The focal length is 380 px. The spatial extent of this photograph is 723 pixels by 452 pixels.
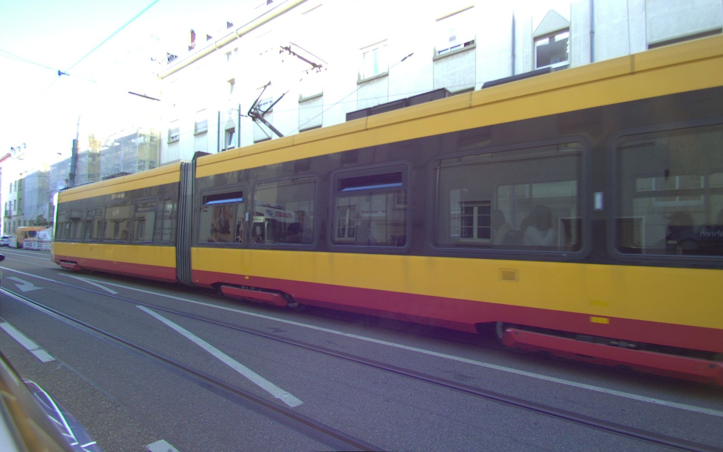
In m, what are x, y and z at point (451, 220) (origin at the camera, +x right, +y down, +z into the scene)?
(1.22, -0.05, 4.77)

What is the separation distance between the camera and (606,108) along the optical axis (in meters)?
3.83

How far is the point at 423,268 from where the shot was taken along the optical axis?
5015 mm

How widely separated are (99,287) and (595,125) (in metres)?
12.2

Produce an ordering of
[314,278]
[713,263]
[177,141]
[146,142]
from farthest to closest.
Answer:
[146,142] → [177,141] → [314,278] → [713,263]

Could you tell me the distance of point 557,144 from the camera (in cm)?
406

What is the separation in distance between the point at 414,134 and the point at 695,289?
11.1 feet

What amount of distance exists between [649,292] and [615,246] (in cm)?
49

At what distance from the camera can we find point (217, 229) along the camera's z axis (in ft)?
27.5

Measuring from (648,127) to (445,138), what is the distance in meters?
2.13

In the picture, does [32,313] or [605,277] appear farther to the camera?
[32,313]

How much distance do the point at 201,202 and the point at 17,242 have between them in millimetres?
48934

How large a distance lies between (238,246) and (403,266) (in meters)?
3.91

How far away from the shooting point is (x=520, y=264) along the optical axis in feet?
13.9

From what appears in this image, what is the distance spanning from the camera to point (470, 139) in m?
4.62

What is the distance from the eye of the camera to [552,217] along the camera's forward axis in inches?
163

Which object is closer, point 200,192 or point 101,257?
point 200,192

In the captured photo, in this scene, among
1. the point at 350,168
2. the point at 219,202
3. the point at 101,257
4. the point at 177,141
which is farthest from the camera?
the point at 177,141

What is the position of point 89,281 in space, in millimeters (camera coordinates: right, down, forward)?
(-8752, 1797, 12315)

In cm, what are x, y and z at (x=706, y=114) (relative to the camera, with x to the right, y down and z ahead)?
(318, -97, 340)

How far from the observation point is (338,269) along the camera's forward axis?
5.95 m

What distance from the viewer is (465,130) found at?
469 centimetres

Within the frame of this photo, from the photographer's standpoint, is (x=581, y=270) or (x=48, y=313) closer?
(x=581, y=270)
